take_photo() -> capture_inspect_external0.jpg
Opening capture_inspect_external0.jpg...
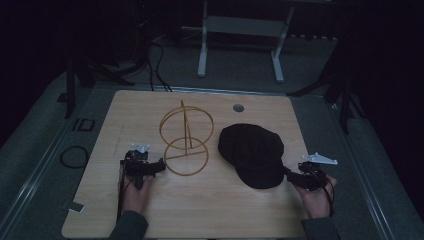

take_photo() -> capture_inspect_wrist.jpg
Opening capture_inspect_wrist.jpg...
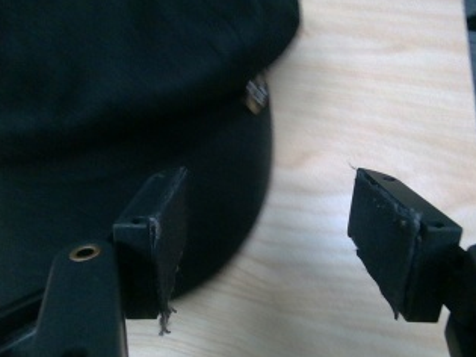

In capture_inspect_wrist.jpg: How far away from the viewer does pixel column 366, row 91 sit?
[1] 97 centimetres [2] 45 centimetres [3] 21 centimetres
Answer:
[3] 21 centimetres
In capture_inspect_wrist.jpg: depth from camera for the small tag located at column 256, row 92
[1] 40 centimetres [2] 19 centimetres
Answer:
[2] 19 centimetres
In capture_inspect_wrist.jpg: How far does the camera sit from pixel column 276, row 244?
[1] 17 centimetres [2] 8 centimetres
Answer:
[1] 17 centimetres
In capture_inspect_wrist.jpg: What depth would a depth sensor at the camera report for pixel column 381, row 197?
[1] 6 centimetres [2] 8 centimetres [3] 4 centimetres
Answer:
[2] 8 centimetres
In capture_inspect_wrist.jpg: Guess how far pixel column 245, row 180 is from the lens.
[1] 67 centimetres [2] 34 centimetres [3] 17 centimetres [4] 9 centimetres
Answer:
[3] 17 centimetres
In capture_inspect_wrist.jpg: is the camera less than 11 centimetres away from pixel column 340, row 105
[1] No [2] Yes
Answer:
[1] No
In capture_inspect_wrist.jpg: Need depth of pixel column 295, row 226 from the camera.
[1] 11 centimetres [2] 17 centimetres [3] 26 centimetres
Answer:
[2] 17 centimetres
